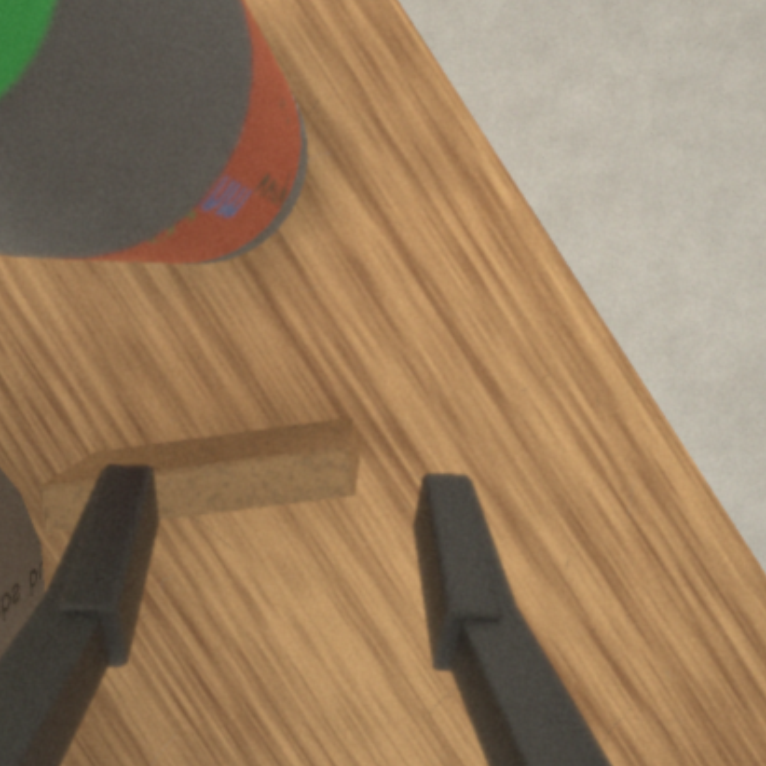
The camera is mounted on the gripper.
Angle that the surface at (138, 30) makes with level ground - 62 degrees
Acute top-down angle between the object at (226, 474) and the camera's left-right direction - 8 degrees
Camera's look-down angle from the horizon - 81 degrees
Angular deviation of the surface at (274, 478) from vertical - 90 degrees
